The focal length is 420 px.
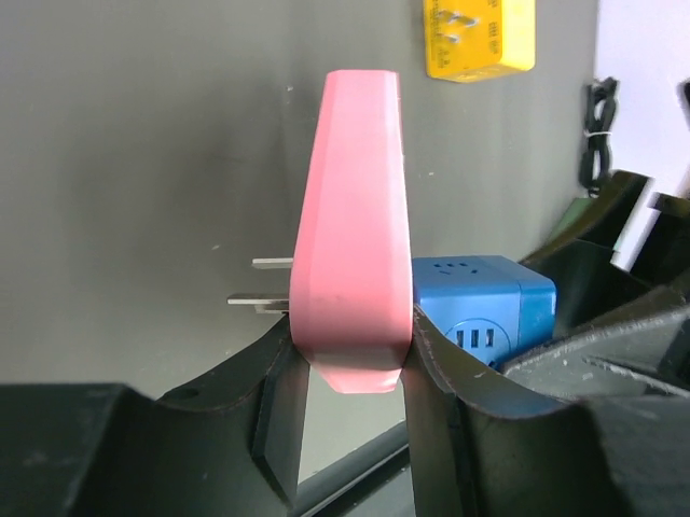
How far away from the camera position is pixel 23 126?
0.137 metres

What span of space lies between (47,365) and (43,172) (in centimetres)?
6.8

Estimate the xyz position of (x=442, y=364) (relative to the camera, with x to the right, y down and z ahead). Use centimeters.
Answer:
(2.0, 2.3, 9.0)

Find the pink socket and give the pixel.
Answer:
[350, 215]

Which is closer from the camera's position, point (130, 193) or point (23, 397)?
point (23, 397)

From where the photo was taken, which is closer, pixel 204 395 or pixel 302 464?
pixel 204 395

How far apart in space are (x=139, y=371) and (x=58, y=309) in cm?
4.0

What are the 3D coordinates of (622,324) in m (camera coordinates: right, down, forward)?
(0.106, 0.025, 0.162)

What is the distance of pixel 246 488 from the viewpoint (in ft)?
0.225

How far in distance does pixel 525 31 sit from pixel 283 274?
24.5 cm

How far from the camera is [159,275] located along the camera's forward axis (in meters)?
0.175

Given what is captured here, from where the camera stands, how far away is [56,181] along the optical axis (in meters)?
0.145

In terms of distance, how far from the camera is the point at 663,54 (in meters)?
0.662

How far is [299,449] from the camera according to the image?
12.2 cm

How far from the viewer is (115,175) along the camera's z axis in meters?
0.159

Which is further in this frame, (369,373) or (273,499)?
(369,373)

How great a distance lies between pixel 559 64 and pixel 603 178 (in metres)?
0.200

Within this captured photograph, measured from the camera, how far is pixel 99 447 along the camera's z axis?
0.035 meters
